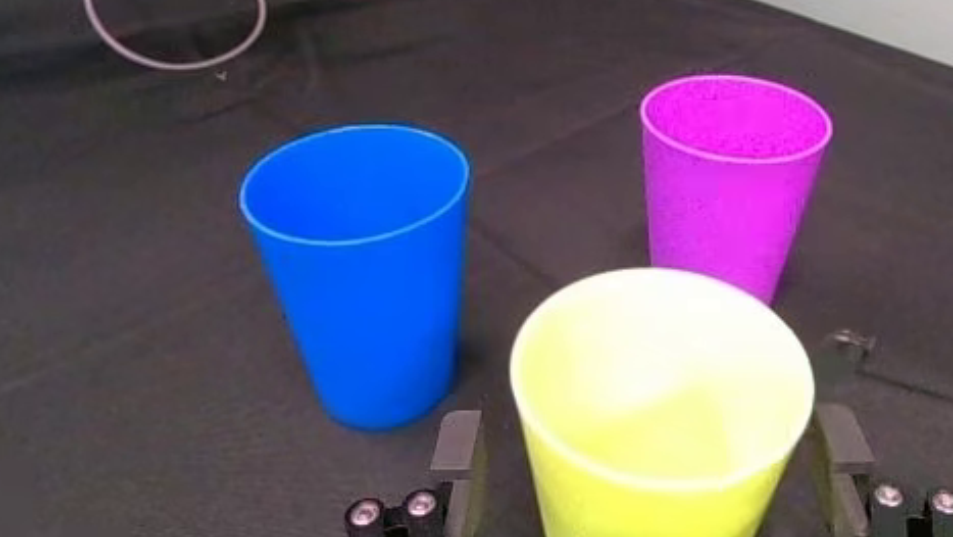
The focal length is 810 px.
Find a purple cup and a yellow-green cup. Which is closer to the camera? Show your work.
Purple cup: pixel (739, 225), depth ≈ 25.8 cm
Yellow-green cup: pixel (662, 384), depth ≈ 20.3 cm
Compare the depths: 20.3 < 25.8
Closer: yellow-green cup
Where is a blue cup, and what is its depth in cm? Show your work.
Location: (354, 211)
Edge pixels: (332, 131), (442, 400)
Size in the image = √((442 − 332)² + (400 − 131)²) = 291 px
Actual size ≈ 9.3 cm
Depth = focal length × actual size ÷ size in the image = 810 × 9.3 ÷ 291 = 25.9 cm
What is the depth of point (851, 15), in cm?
84.3
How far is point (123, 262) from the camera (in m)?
0.32
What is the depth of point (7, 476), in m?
0.24
